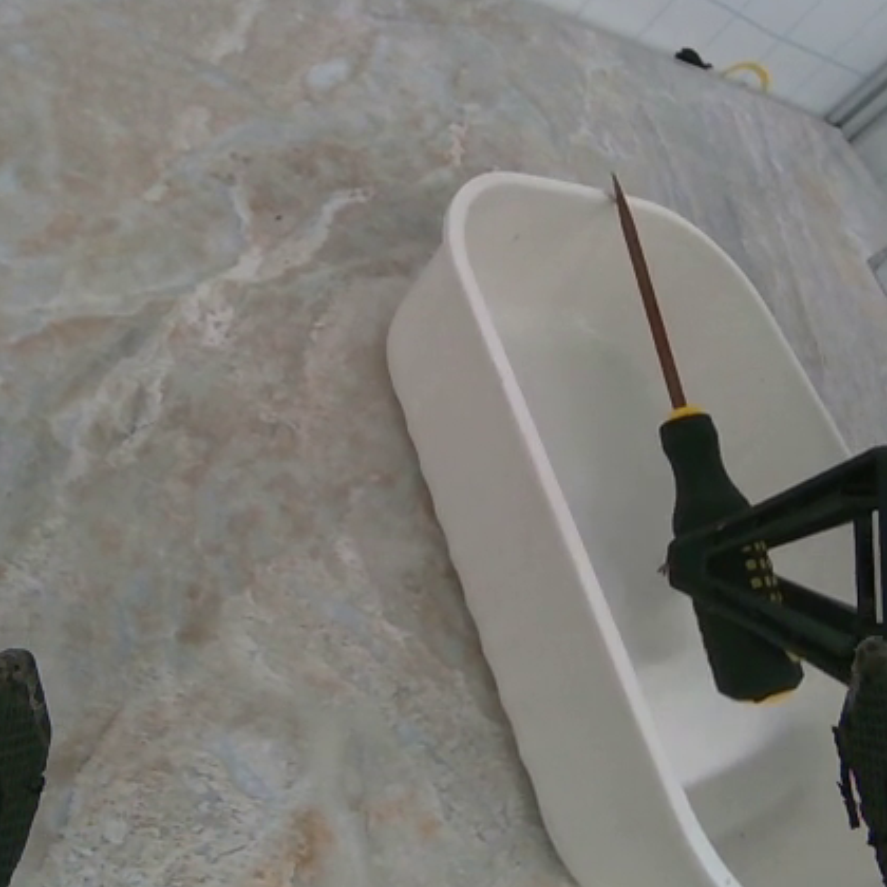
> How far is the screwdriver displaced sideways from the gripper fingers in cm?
9.6 centimetres right
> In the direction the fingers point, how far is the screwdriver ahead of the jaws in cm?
11.7 centimetres
